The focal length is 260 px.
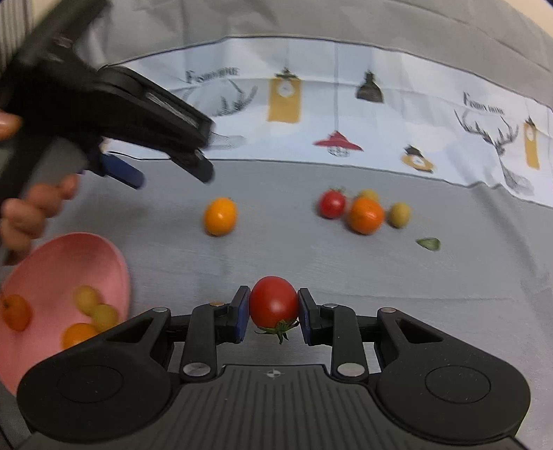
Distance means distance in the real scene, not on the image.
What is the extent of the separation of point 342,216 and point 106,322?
273mm

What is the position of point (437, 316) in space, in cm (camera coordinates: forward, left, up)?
(20.7, -15.5, -8.7)

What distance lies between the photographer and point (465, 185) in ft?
1.139

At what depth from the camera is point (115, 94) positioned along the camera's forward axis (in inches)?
4.19

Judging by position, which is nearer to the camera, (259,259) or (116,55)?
(259,259)

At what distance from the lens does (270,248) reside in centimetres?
27.2

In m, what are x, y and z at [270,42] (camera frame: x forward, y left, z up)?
(0.413, 0.011, 0.348)

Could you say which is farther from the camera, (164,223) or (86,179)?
(86,179)

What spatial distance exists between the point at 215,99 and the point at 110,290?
0.405m

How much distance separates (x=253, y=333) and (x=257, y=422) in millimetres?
173

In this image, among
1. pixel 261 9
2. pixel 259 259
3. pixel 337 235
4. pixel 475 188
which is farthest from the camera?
pixel 261 9

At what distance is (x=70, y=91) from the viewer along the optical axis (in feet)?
0.319

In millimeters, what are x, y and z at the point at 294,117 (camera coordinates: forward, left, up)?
(467, -34, 204)

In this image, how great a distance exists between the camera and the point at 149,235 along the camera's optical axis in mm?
285

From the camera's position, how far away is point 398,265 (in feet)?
0.826

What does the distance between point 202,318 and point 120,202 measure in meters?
0.318

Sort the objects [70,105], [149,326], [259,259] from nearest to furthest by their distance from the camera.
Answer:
[149,326] < [70,105] < [259,259]

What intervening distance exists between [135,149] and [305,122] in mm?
322

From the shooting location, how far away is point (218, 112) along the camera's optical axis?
18.74 inches

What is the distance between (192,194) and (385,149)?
0.322m

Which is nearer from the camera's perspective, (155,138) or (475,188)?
(155,138)

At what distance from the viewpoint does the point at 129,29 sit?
0.377 metres

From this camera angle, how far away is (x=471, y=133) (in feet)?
1.371
